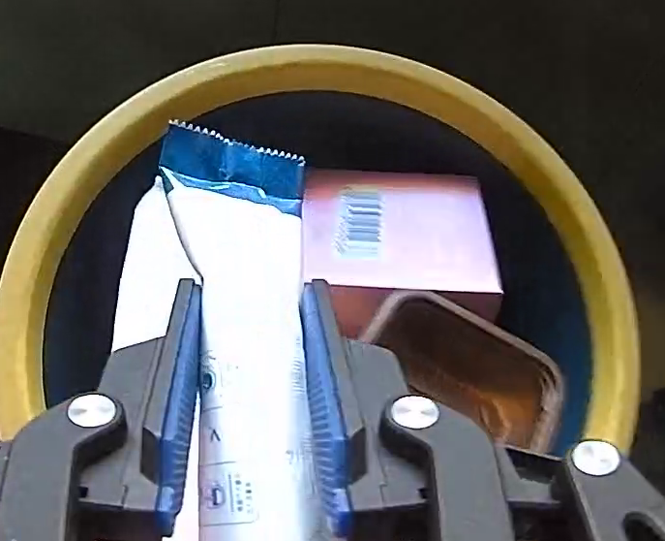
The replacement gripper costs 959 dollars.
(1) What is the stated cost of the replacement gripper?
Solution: 959 dollars
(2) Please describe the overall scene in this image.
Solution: A gripper with dark grey jaws and blue inner pads reaches into a round container with a yellow rim. Inside the container are a white packet with a blue end, a pink box and an open brownish tray. The surroundings are dark.
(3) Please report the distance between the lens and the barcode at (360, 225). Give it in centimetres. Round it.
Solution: The distance from the camera to the barcode at (360, 225) is 22 centimeters.
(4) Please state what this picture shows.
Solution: The picture shows a robotic gripper positioned over a round container that holds a white packet, a pink box and a brownish tray.
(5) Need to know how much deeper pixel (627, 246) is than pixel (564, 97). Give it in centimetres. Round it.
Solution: From the viewpoint, pixel (627, 246) is farther than pixel (564, 97) by approximately 28 centimeters.
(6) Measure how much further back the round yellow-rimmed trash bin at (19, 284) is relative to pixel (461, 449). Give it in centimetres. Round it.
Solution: The camera's distance to the round yellow-rimmed trash bin at (19, 284) is greater than its distance to pixel (461, 449) by 10 centimeters.
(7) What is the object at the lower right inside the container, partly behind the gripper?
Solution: It is an open, brownish tray with rounded corners.
